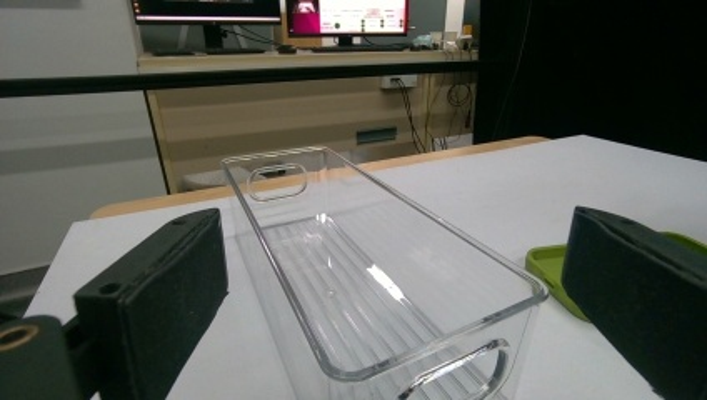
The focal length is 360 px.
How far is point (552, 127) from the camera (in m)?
1.41
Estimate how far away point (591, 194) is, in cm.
42.7
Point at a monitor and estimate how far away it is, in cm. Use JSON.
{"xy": [342, 20], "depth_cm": 173.3}
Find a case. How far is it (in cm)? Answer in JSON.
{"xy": [399, 307], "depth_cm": 24.8}
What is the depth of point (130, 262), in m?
0.07
